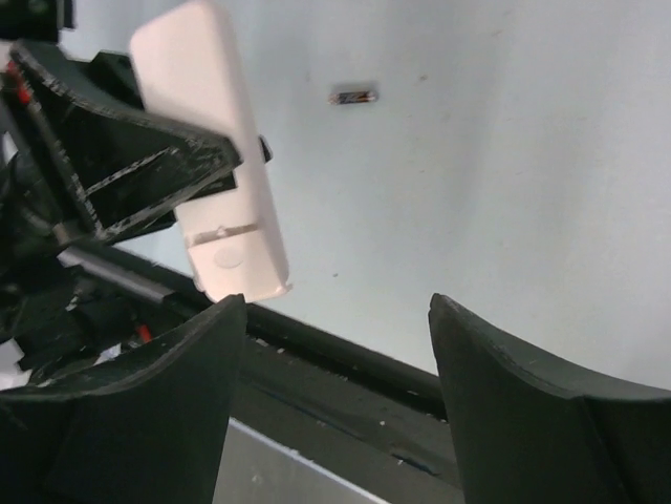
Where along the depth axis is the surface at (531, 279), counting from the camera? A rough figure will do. approximately 32 cm
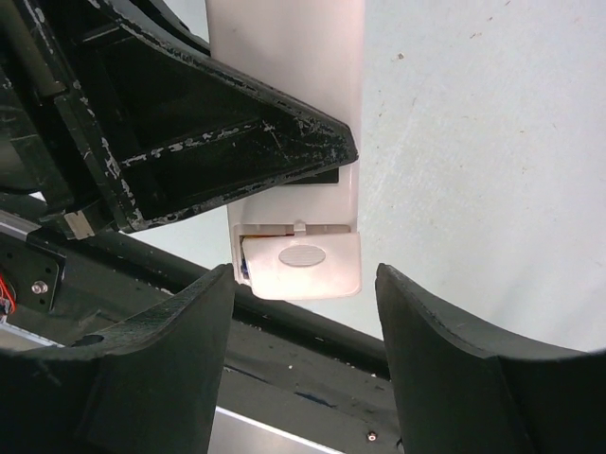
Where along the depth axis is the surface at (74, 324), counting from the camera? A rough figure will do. approximately 40 cm
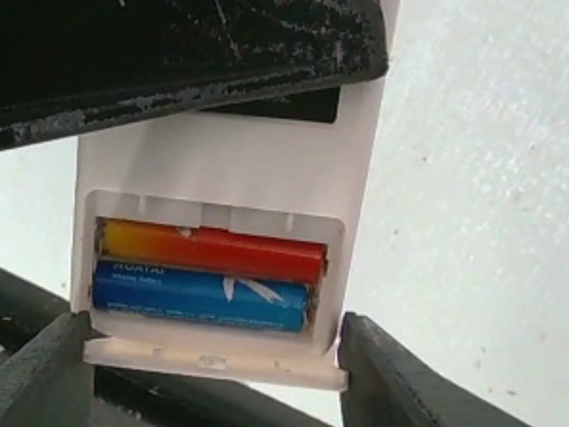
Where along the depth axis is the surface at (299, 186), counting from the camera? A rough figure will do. approximately 14 cm
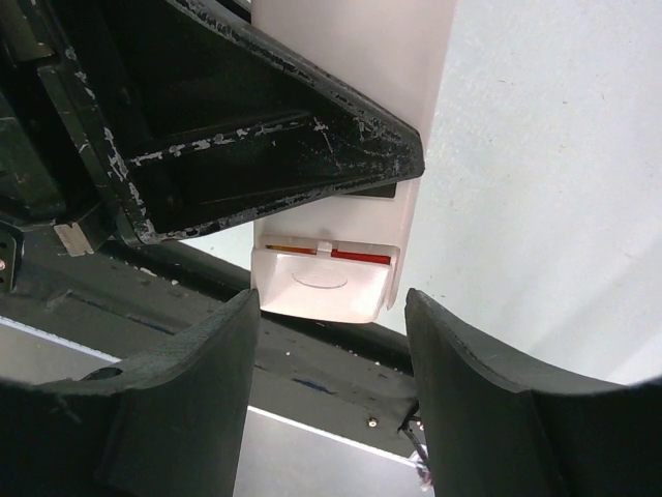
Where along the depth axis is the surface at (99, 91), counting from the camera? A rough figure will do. approximately 9 cm
